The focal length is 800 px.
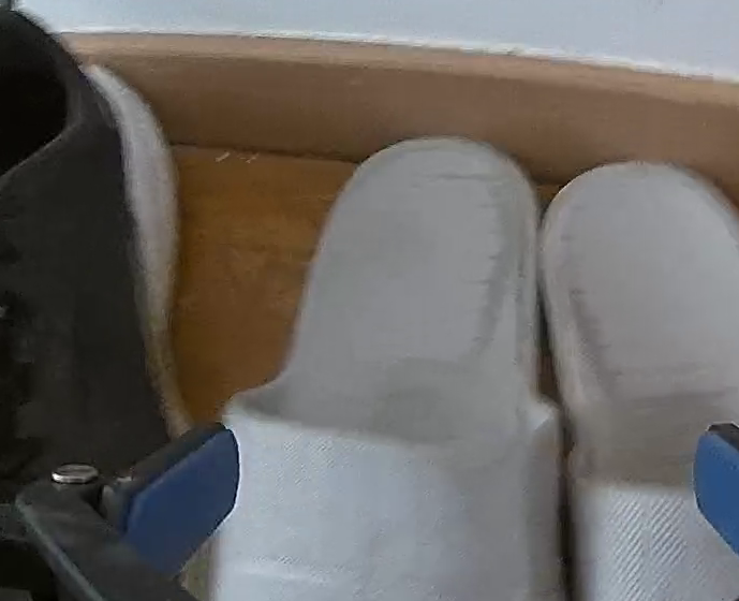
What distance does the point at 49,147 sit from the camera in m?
0.26

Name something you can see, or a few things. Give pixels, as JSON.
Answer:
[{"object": "pale slippers", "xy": [510, 365]}]

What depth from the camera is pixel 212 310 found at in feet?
1.04

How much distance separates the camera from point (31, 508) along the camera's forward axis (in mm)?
88

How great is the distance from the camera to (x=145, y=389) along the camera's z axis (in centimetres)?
27.1

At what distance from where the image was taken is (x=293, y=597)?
215 mm

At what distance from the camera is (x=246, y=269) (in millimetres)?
323

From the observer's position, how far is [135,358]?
0.27 meters

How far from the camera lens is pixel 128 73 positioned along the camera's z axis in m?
0.33
